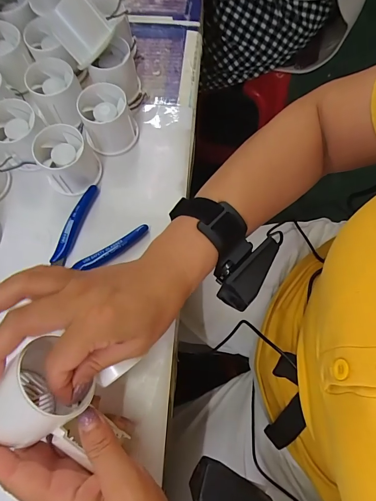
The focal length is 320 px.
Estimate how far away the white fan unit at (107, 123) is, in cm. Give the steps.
Edges: (95, 83), (119, 154)
Real size ≈ 8.1 cm
Size in the image = sqrt((119 - 95)^2 + (154 - 83)^2) = 75 px
Distance from the camera = focal length * real size / size in the image = 320 * 8.1 / 75 = 34.6 cm
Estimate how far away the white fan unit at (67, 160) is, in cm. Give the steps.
Edges: (43, 128), (86, 190)
Real size ≈ 7.8 cm
Size in the image = sqrt((86 - 43)^2 + (190 - 128)^2) = 75 px
Distance from the camera = focal length * real size / size in the image = 320 * 7.8 / 75 = 33.3 cm
